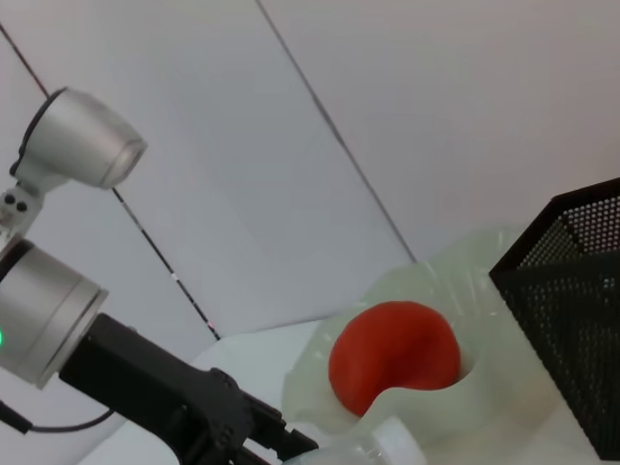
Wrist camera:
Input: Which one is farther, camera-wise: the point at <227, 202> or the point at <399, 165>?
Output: The point at <227, 202>.
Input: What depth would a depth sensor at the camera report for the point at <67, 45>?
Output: 80.6 cm.
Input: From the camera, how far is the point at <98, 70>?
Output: 79.7 cm.
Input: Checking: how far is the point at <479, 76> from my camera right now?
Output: 49.4 cm.
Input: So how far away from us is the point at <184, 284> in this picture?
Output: 93.0 cm.
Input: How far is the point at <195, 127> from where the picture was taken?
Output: 74.0 cm.
